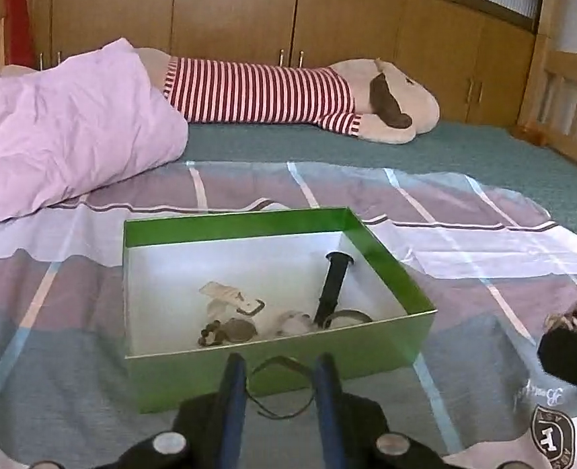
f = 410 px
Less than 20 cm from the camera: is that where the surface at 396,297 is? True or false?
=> False
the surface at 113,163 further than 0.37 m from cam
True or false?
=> True
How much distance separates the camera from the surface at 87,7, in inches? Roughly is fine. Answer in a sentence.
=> The range from the camera to the surface at 87,7 is 39 in.
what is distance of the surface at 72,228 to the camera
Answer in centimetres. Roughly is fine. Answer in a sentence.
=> The z-distance from the camera to the surface at 72,228 is 53 cm.
